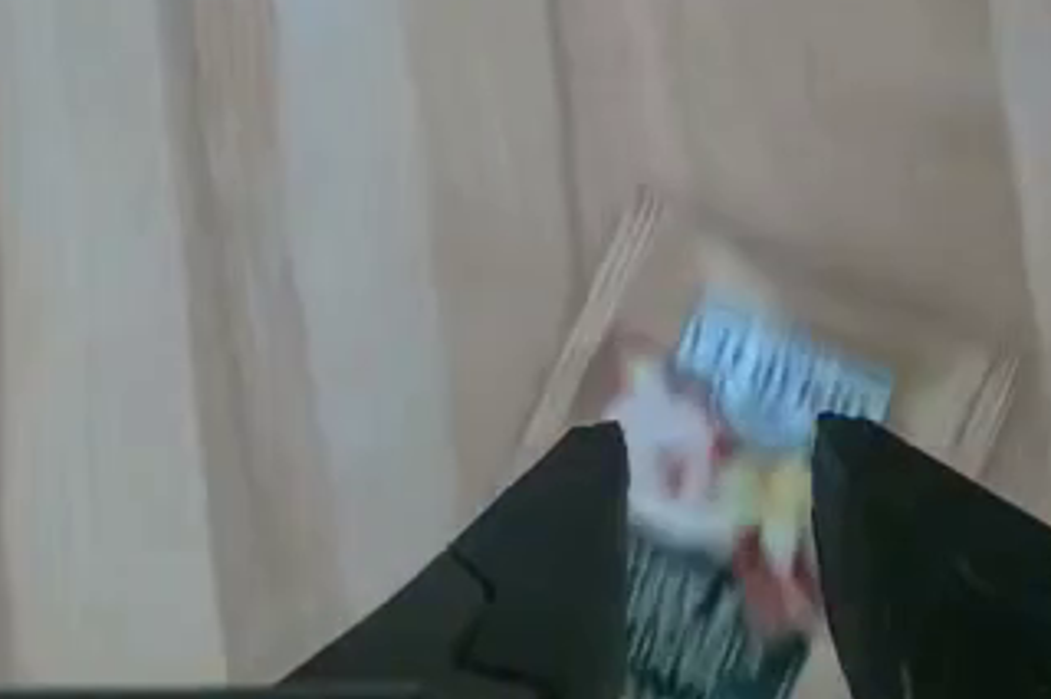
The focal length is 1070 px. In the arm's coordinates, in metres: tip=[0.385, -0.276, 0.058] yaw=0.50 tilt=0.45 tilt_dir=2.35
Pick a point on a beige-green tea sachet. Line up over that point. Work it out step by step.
Beige-green tea sachet: pixel (783, 379)
Where the gripper would land: (726, 409)
Offset right in the picture ≈ 0.010 m
Offset up in the picture ≈ 0.005 m
Picture right, in the arm's axes = (cos(yaw), sin(yaw)) = (cos(0.50), sin(0.50)) = (0.878, 0.479)
Picture up, in the arm's axes = (-sin(yaw), cos(yaw)) = (-0.479, 0.878)
Move = offset right * picture right + offset up * picture up = 0.010 * (0.878, 0.479) + 0.005 * (-0.479, 0.878) = (0.006, 0.009) m
New position = tip + move = (0.385, -0.276) + (0.006, 0.009) = (0.391, -0.267) m
Length of the move = sqrt(0.006^2 + 0.009^2) = 0.011 m
Lined up already (within 0.02 m)? 0.011 < 0.02, so yes
